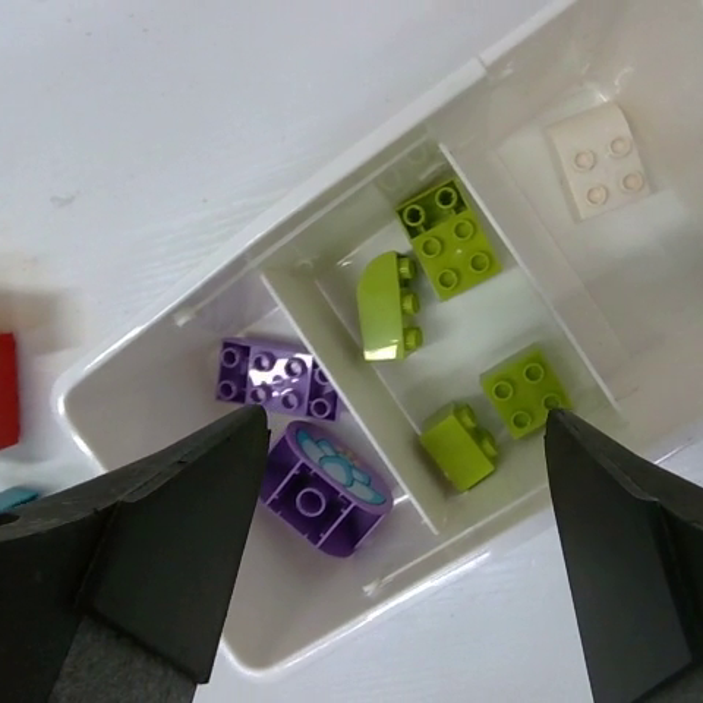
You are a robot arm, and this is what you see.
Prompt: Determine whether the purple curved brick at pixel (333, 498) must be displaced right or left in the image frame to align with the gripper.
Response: Right.

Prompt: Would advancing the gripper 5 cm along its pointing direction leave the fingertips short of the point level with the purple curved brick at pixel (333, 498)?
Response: No.

